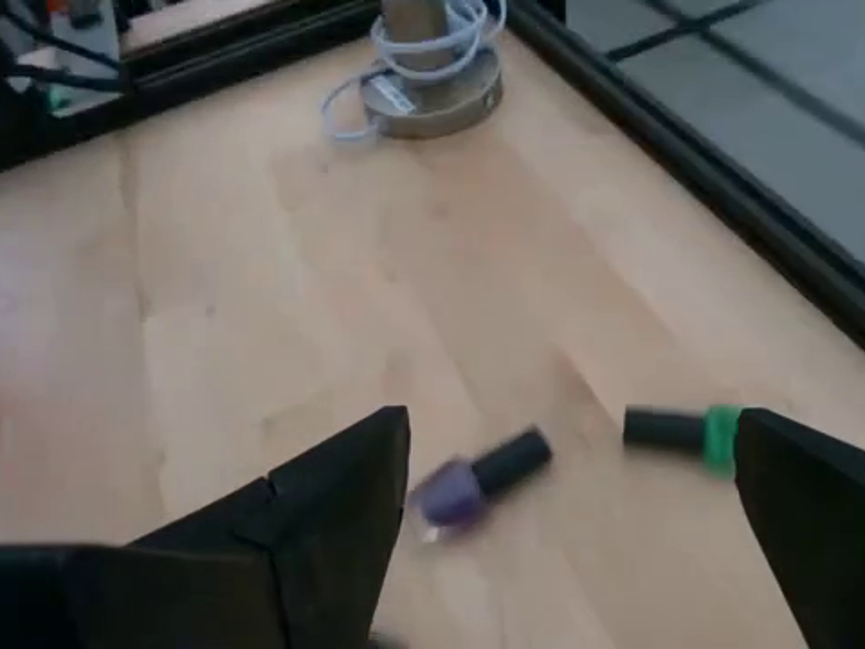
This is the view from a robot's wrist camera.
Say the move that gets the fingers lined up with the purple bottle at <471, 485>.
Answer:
left: 2.6 cm, down: 8.0 cm
